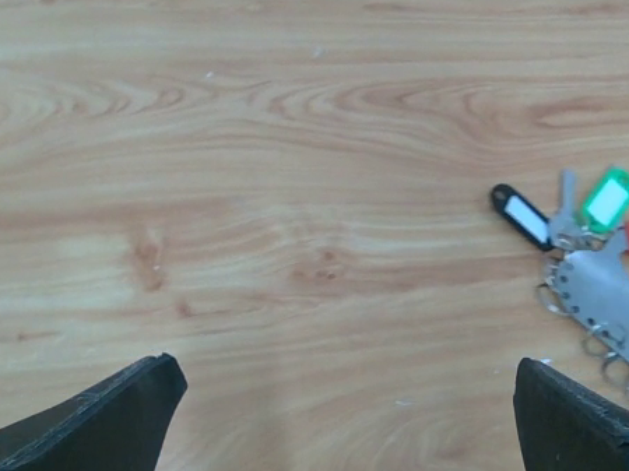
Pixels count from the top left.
### How far in front of the end effector tip, along its axis, is the green tag seen at <611, 197>? Roughly is fine.
Approximately 185 mm.

### Compared with the jaws, is the green tag seen at <611, 197> on the left or the right?
Right.

